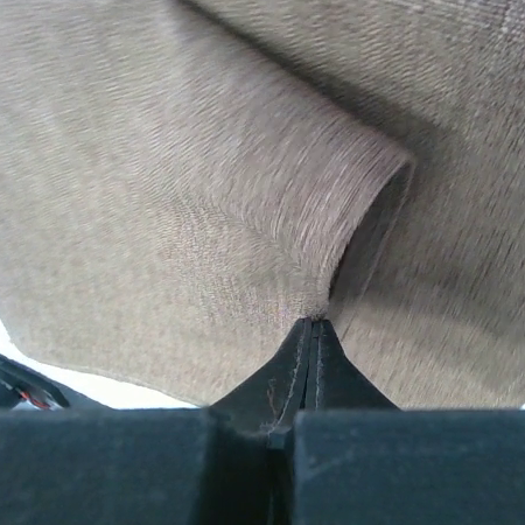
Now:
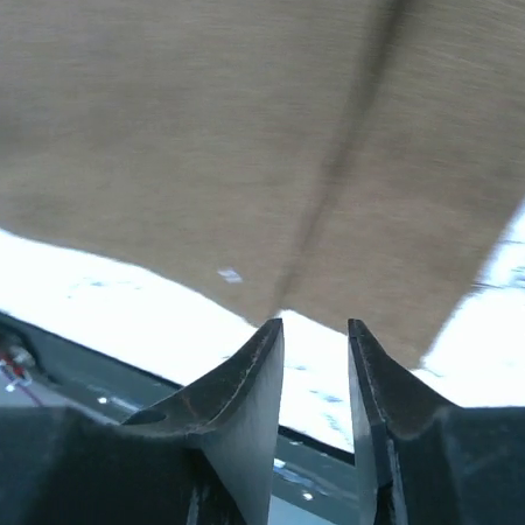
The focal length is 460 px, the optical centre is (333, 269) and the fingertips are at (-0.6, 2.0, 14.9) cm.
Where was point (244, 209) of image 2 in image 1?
[243, 360]
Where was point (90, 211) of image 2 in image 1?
[104, 341]
